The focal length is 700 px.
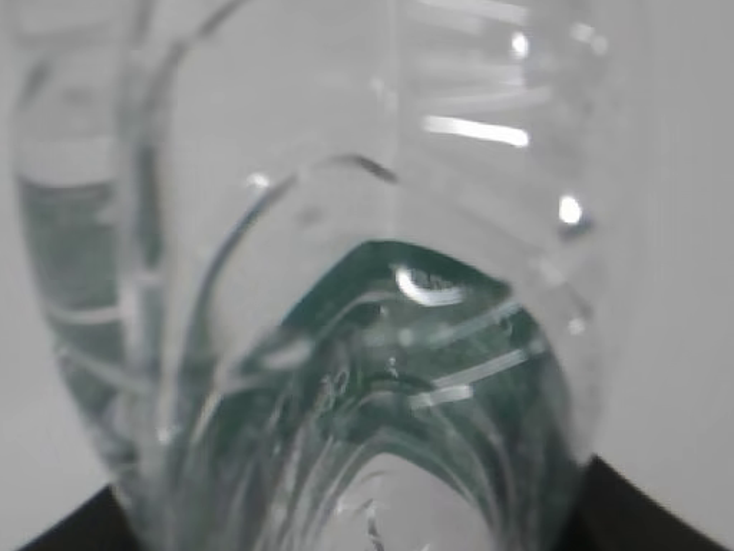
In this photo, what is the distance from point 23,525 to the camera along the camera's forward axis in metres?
0.35

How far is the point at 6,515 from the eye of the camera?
33.7 cm

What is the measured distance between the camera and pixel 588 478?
9.2 cm

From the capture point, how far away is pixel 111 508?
0.277 ft

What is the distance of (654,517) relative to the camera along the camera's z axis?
0.270 ft

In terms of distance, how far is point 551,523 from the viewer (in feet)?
0.30

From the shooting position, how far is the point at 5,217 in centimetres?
29.8

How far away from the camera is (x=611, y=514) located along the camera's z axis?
82 millimetres

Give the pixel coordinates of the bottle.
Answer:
(333, 317)
